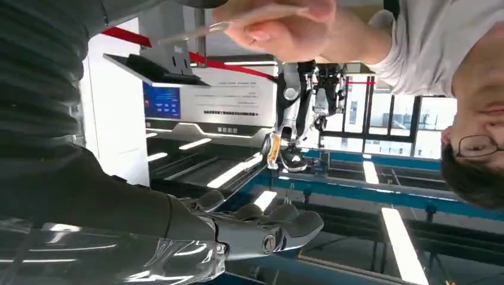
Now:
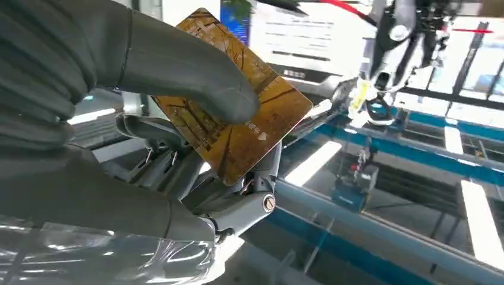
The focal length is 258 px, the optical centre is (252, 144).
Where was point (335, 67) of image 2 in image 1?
[264, 120]
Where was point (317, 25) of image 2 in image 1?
[242, 85]
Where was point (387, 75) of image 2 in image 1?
[289, 128]
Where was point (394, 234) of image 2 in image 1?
[331, 273]
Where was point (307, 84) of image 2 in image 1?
[241, 137]
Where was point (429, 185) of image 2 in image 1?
[358, 217]
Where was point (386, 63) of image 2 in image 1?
[287, 119]
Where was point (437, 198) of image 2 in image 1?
[366, 228]
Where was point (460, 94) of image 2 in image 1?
[369, 131]
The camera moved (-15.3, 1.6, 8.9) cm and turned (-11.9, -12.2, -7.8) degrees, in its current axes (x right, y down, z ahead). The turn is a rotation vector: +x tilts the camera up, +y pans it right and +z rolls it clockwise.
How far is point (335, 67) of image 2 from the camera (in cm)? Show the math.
Same point in image 1: (264, 120)
Lens distortion: small
Corrected for the turn = (264, 120) rotated by (11.9, 12.2, 7.8) degrees = (330, 68)
Disparity in x = 330 - 335 = -5 px, too small to triangulate
Estimated depth ~ 708.8 cm
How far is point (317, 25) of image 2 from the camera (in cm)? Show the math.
Same point in image 1: (242, 85)
Lens distortion: small
Corrected for the turn = (242, 85) rotated by (11.9, 12.2, 7.8) degrees = (312, 26)
Disparity in x = 312 - 317 = -5 px, too small to triangulate
Estimated depth ~ 697.8 cm
